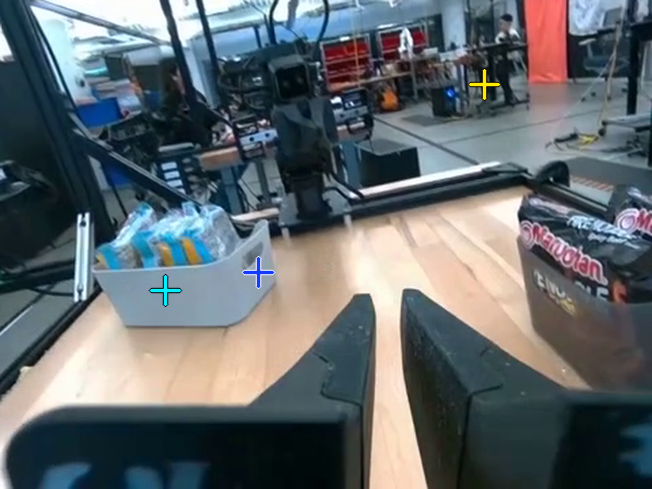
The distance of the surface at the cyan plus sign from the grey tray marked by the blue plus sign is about 10.9 cm.
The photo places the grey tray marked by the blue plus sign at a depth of 54.8 cm.
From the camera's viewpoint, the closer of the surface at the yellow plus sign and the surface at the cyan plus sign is the surface at the cyan plus sign.
